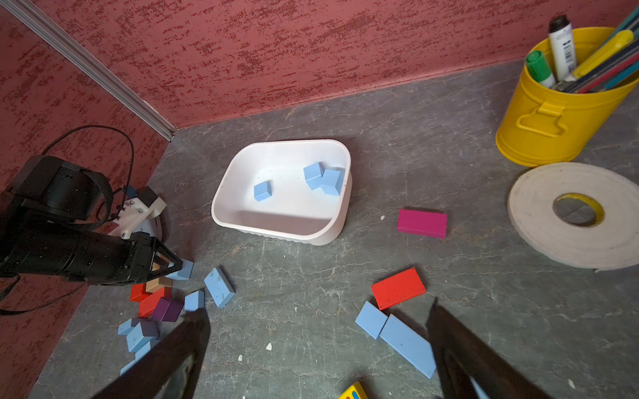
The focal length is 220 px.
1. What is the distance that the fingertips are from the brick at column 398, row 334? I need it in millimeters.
214 millimeters
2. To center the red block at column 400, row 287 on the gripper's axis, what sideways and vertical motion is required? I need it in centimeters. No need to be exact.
11 centimeters to the right; 13 centimeters down
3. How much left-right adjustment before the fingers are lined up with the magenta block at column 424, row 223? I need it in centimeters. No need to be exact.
15 centimeters to the right
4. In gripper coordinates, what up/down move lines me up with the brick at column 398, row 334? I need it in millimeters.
162 millimeters down
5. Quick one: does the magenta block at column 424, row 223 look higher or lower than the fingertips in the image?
higher
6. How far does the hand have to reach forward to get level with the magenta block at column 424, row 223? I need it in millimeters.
197 millimeters
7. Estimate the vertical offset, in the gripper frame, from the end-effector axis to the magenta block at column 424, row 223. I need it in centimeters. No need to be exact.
8 centimeters down
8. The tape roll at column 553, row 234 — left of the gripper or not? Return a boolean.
false
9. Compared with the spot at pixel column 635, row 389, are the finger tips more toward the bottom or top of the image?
top
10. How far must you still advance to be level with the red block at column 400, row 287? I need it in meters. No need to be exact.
0.14 meters
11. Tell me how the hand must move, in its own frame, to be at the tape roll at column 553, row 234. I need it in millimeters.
269 millimeters to the right; 63 millimeters down; 149 millimeters forward
